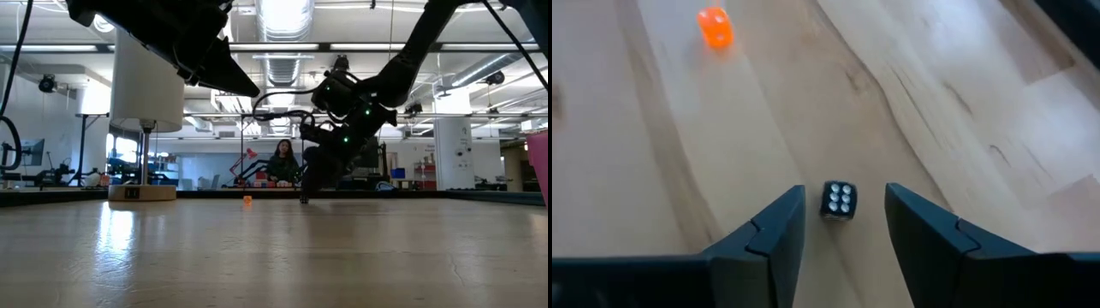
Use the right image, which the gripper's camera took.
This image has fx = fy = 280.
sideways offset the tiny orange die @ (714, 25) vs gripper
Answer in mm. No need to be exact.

left 66 mm

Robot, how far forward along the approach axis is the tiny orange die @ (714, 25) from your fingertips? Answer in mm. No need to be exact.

58 mm

